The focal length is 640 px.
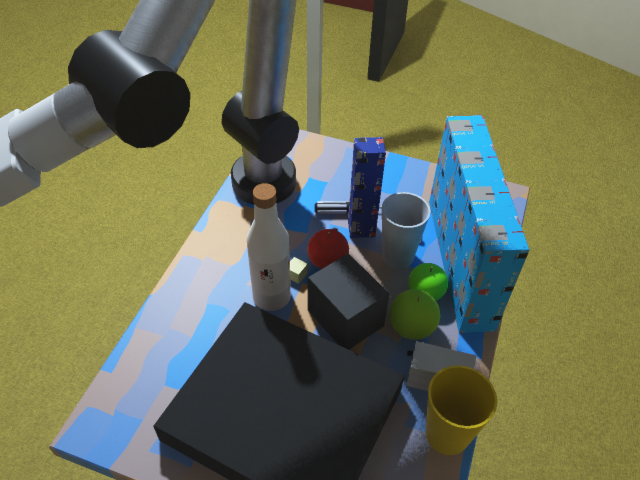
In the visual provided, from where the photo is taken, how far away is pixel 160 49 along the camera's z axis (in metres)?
0.661

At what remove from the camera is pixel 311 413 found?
832 millimetres

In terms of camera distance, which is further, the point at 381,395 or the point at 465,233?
the point at 465,233

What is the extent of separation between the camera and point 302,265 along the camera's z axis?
1018 millimetres

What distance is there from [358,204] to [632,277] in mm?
1558

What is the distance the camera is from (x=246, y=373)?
0.868 metres

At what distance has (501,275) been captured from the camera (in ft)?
2.836

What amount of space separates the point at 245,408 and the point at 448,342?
32.2 cm

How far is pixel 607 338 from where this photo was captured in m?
2.039

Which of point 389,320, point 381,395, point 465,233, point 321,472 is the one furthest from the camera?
point 389,320

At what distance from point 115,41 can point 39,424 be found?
4.895 feet

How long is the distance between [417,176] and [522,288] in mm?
1128

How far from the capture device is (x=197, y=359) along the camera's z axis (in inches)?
36.78

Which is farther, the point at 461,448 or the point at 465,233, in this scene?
the point at 465,233

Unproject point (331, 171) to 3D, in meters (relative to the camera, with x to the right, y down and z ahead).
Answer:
(0.021, -0.128, 1.196)

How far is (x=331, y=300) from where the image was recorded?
0.901 metres

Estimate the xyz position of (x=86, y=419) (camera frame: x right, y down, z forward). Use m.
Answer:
(-0.317, 0.244, 0.872)

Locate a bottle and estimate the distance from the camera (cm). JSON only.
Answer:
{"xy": [268, 252], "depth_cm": 88.5}
